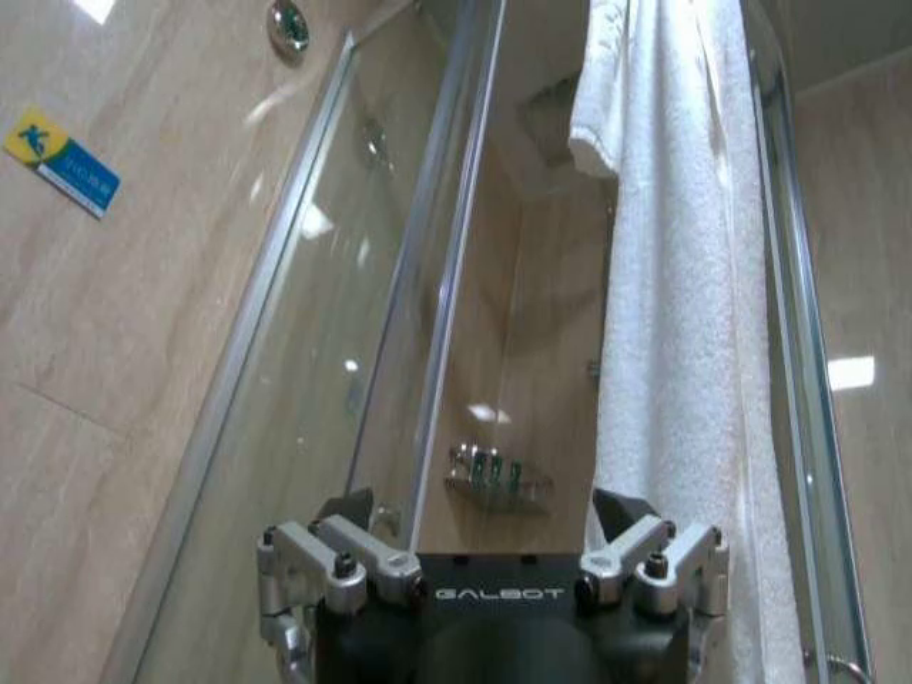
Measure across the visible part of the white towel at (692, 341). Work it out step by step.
Actual size ≈ 15.9 cm
Endpoints: (604, 349), (766, 335)
Apparent size = √((766 - 604)² + (349 - 335)²) = 163 px
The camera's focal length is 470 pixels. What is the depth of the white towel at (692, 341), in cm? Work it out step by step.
Distance = focal length · actual size / apparent size = 470 · 15.9 / 163 = 45.8 cm
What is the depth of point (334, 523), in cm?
14.9
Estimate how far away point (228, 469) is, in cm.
74.9
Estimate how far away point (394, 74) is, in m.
1.203
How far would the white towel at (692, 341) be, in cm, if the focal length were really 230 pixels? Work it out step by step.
Distance = focal length · actual size / apparent size = 230 · 15.9 / 163 = 22.4 cm
